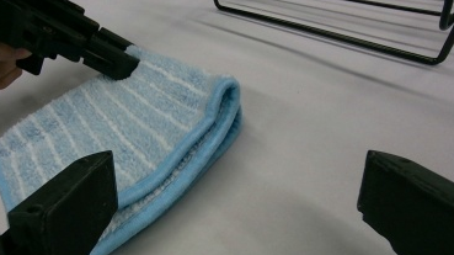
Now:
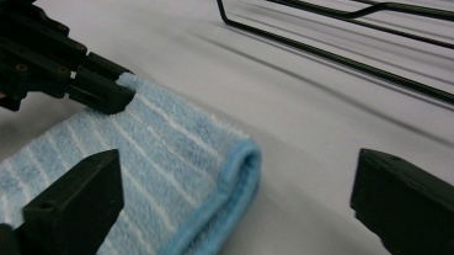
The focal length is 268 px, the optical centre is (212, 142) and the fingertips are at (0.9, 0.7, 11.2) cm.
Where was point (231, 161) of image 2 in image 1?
[216, 92]
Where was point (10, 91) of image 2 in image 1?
[37, 51]
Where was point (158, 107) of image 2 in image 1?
[159, 67]
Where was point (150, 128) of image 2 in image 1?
[152, 85]
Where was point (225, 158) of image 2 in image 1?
[211, 92]
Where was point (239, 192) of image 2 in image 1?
[222, 120]
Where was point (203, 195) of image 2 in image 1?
[194, 123]
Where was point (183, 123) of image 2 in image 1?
[180, 76]
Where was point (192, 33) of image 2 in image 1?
[190, 18]
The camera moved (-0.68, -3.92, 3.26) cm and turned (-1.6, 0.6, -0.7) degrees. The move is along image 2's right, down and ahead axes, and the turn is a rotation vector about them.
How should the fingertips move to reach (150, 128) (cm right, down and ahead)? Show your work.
In image 1: (152, 85)
Lens distortion: small
With the camera's turn undone = (152, 85) rotated by (1.6, -0.6, 0.7) degrees = (149, 76)
Disparity in y = 76 - 128 = -52 px
Pixels from centre = 76 - 142 = -66 px
Depth = (focal length * move down - pixels from centre * move ahead) / disparity = (268 * (-3.92) - (-66) * 3.26) / (-52) = (-1050.56 - (-215.16)) / (-52) = -835.4 / (-52) = 16.1 cm
Right of the camera = (x - centre x) * depth / focal length = (150 - 212) * 16.1 / 268 = -3.7 cm
Down from the camera = (y - centre y) * depth / focal length = (128 - 142) * 16.1 / 268 = -0.8 cm
From the fingertips = (right, down, depth) - fingertips = (-3.7, -0.8, 16.1) - (0.9, 0.7, 11.2) = (-4.6, -1.5, 4.9) cm
Between the fingers? no
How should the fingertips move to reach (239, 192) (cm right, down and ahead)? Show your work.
In image 1: (222, 120)
Lens distortion: small
With the camera's turn undone = (222, 120) rotated by (1.6, -0.6, 0.7) degrees = (220, 113)
Disparity in y = 113 - 192 = -79 px
Pixels from centre = 113 - 142 = -29 px
Depth = (focal length * move down - pixels from centre * move ahead) / disparity = (268 * (-3.92) - (-29) * 3.26) / (-79) = (-1050.56 - (-94.54)) / (-79) = -956.02 / (-79) = 12.1 cm
Right of the camera = (x - centre x) * depth / focal length = (239 - 212) * 12.1 / 268 = 1.2 cm
Down from the camera = (y - centre y) * depth / focal length = (192 - 142) * 12.1 / 268 = 2.3 cm
From the fingertips = (right, down, depth) - fingertips = (1.2, 2.3, 12.1) - (0.9, 0.7, 11.2) = (0.3, 1.6, 0.9) cm
Between the fingers? maybe
